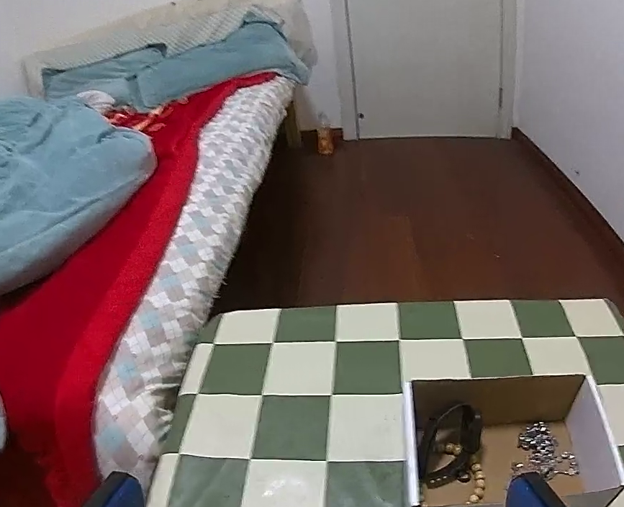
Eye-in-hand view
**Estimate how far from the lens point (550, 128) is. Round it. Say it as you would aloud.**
six feet

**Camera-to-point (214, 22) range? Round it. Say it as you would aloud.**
six feet

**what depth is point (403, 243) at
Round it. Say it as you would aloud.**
five feet

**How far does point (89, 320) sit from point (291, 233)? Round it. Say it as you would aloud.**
four feet

